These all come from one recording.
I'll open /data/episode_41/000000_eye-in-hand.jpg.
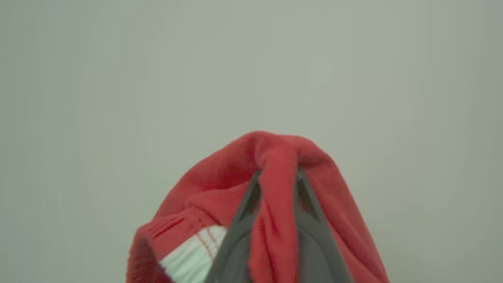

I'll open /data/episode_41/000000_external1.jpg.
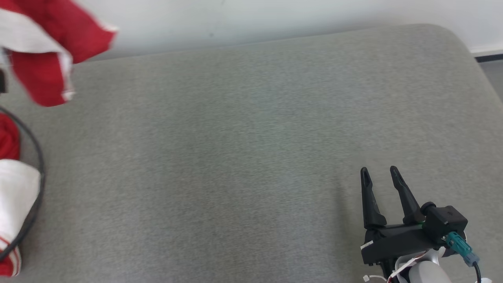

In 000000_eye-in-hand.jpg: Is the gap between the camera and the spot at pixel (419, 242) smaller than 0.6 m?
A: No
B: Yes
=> B
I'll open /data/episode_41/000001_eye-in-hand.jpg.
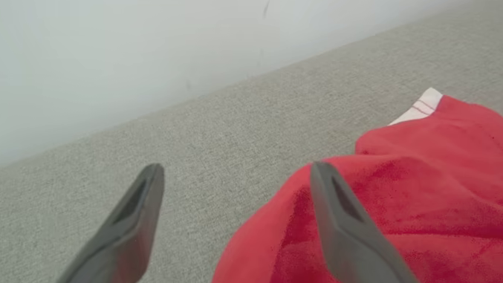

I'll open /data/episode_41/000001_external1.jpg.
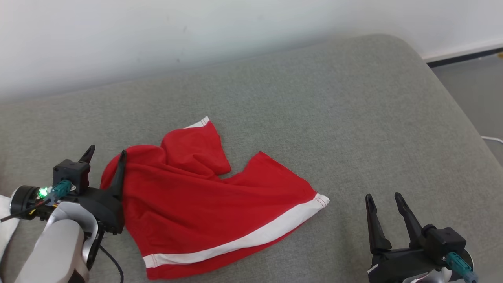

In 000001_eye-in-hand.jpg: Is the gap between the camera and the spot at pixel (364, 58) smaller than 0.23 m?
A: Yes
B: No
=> B
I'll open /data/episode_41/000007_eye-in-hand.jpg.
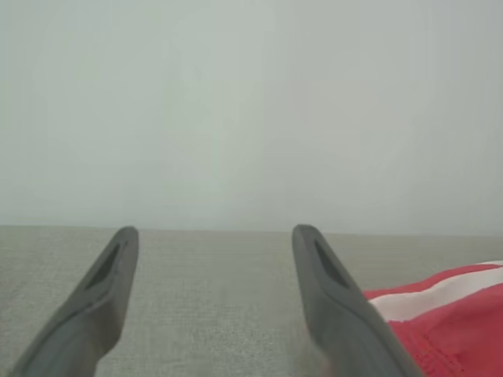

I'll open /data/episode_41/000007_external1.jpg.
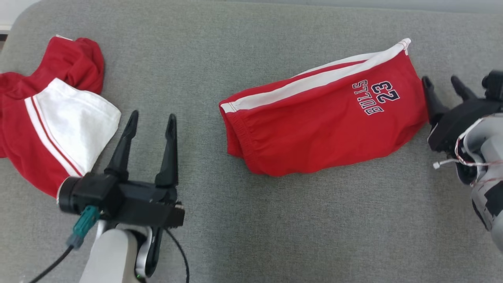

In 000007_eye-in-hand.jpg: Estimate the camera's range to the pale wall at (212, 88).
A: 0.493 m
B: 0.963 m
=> A
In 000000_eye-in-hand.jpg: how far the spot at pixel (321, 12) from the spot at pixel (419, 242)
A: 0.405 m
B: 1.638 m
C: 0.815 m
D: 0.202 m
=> A
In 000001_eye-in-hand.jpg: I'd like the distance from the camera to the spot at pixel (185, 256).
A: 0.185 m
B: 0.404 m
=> A
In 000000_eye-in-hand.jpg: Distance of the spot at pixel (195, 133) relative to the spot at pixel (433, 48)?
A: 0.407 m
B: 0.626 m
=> A
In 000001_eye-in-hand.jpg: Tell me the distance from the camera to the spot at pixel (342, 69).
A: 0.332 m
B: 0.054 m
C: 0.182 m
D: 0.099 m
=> A
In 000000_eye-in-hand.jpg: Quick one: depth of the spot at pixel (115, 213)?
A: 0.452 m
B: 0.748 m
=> A
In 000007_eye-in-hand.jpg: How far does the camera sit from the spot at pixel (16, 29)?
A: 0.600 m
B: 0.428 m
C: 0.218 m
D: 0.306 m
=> B
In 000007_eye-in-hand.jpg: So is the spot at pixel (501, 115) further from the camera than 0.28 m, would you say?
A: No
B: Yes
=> B
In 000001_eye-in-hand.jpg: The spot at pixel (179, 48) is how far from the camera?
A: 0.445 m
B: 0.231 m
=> A
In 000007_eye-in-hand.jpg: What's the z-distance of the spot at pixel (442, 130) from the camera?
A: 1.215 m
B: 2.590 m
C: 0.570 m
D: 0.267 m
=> C
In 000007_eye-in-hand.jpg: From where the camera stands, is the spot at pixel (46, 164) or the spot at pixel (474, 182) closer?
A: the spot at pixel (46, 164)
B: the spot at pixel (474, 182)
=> A
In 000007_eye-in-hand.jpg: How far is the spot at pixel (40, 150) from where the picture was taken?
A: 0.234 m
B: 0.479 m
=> B
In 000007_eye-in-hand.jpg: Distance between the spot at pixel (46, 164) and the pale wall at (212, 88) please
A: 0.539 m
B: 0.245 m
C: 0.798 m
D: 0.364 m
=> B
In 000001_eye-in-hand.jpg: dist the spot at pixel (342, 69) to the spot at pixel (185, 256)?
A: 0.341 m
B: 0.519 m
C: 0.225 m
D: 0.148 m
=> C
